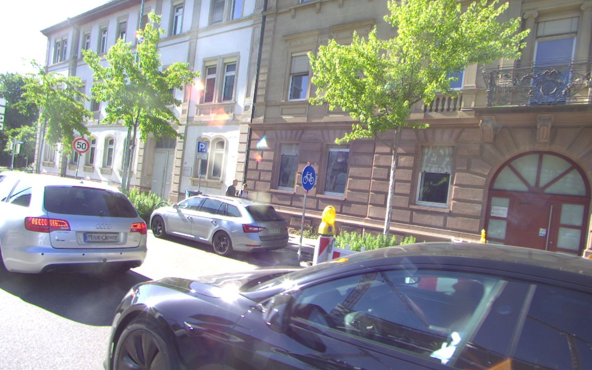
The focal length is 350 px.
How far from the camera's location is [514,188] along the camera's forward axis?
1050cm

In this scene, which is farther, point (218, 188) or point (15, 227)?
point (218, 188)

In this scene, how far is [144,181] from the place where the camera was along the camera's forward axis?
67.7ft

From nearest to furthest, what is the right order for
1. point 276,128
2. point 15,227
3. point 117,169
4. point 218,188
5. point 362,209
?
point 15,227, point 362,209, point 276,128, point 218,188, point 117,169

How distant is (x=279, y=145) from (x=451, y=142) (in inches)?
270

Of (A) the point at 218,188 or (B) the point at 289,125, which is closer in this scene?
(B) the point at 289,125

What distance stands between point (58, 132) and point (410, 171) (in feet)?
57.8

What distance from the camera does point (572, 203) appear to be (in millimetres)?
9634

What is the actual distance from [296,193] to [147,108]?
6.98 metres

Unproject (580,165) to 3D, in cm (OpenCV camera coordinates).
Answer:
(779, -51, 953)

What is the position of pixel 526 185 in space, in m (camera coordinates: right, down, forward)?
(6.83, 0.01, 10.33)

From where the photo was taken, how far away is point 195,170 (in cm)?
1809

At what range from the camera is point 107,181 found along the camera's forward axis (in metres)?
23.0

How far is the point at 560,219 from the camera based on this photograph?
9.74m

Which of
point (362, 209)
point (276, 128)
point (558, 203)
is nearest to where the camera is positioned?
point (558, 203)

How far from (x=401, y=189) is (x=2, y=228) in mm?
10192

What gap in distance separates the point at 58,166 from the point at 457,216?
1109 inches

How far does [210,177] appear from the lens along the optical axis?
57.5ft

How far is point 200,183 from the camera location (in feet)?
58.4

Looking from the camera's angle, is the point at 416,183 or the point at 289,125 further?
the point at 289,125

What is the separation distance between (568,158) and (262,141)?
1083 centimetres

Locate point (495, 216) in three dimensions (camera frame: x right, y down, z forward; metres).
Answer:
(6.15, 0.93, 10.67)

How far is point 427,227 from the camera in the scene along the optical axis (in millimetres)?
11069
